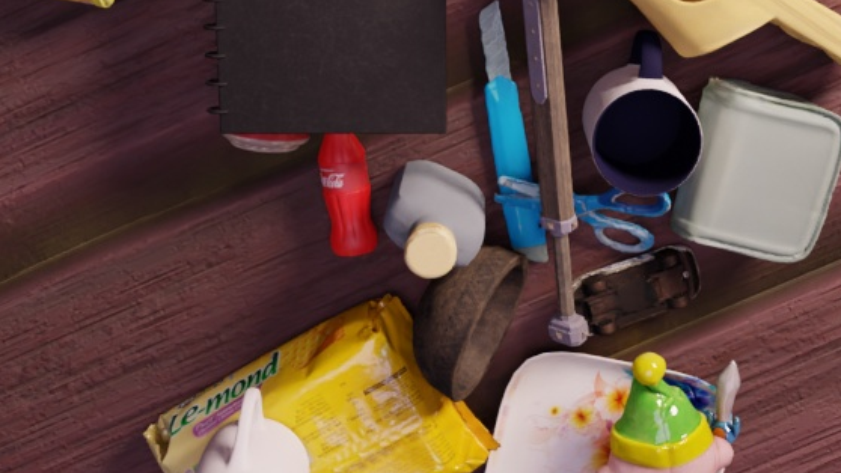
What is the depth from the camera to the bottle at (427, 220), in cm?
99.6
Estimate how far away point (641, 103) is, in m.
0.974
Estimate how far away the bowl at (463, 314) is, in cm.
104.0
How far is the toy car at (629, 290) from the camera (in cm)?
107.6
